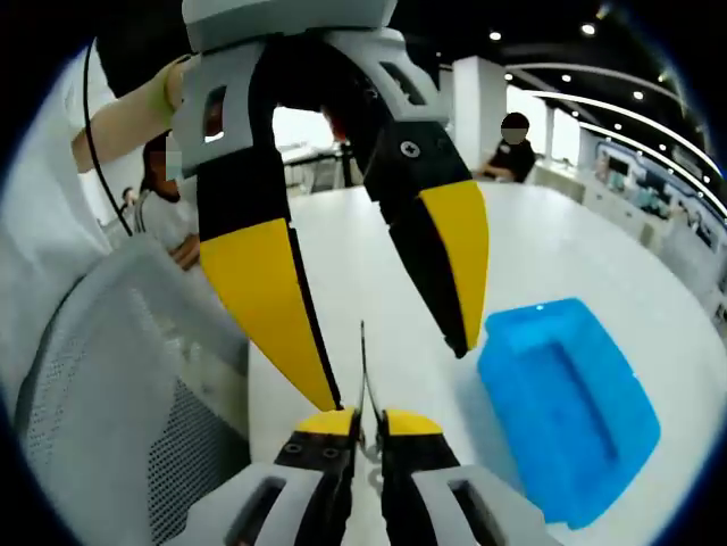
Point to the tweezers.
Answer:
(364,364)

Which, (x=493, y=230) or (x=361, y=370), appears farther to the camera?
(x=493, y=230)

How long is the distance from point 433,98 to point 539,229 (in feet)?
1.726

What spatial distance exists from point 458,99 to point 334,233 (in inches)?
171.16

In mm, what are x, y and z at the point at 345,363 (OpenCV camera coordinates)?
(-18, 63, 205)

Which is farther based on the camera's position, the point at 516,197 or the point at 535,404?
the point at 516,197

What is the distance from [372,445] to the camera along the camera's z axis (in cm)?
14.7

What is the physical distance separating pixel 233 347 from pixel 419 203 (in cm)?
23.5

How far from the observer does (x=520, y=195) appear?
665 millimetres

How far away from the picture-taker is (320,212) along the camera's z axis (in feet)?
1.708

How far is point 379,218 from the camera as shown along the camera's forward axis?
462 millimetres

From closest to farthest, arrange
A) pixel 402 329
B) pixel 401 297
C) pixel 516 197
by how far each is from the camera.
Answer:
pixel 402 329 → pixel 401 297 → pixel 516 197

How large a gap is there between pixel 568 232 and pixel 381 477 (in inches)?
24.97

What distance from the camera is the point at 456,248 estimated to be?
0.205 feet

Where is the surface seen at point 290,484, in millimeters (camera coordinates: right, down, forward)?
(-20, 51, 47)

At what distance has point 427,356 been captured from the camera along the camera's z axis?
20.6 centimetres

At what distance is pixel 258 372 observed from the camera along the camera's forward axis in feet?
0.645

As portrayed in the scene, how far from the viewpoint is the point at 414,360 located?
0.204 meters
